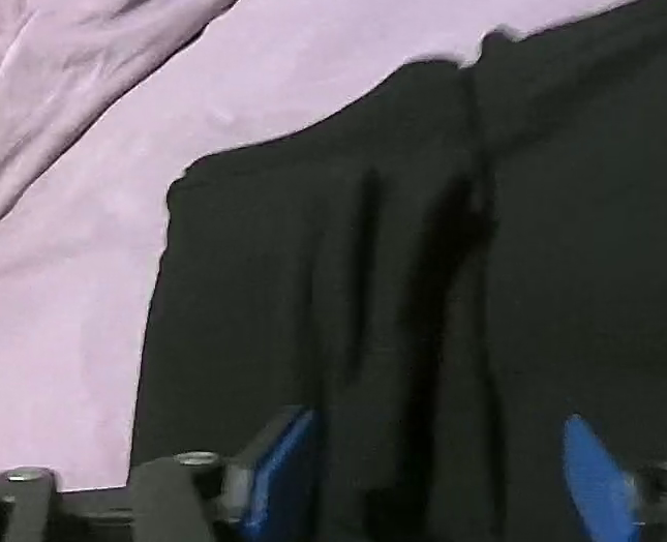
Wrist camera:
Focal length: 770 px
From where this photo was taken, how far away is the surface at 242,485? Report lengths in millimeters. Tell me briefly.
97 mm.
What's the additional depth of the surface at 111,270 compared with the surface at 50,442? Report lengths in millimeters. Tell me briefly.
Roughly 78 mm farther from the camera.
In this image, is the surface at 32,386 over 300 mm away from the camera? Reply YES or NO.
YES.
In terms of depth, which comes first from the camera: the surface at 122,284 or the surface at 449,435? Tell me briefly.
The nearer one is the surface at 449,435.
